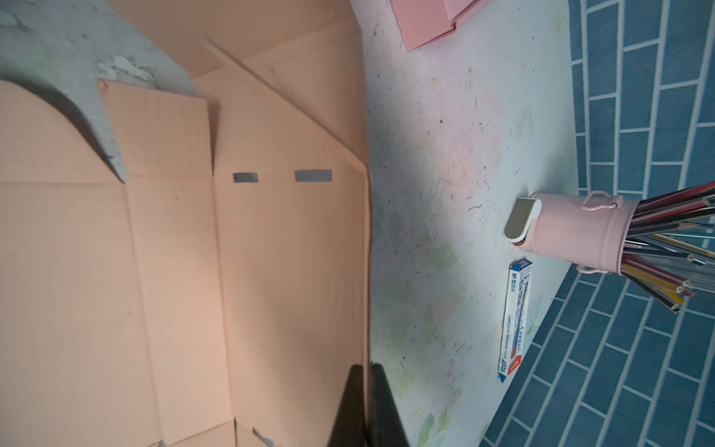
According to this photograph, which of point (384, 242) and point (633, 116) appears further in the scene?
point (633, 116)

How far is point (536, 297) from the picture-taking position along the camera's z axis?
19.53 inches

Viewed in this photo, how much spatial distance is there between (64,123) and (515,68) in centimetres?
40.0

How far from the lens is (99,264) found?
0.121 meters

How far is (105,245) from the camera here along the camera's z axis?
0.398ft

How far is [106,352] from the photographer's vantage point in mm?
127

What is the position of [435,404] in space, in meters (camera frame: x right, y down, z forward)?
(0.096, 0.214, 0.339)

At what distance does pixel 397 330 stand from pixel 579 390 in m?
0.487

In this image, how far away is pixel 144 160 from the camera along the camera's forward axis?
124 mm

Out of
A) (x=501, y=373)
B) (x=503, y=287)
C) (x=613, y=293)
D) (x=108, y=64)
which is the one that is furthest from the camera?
(x=613, y=293)

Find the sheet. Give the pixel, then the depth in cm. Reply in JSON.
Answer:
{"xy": [174, 251], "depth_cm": 13.8}

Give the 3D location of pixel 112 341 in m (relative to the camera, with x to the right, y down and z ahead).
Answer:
(-0.128, 0.051, 0.128)

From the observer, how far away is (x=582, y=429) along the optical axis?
1.494 feet

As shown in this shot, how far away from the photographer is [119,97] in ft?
0.382

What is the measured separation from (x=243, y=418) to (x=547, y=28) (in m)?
0.517

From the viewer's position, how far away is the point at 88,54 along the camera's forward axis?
11.1 cm

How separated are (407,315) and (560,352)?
49.6cm
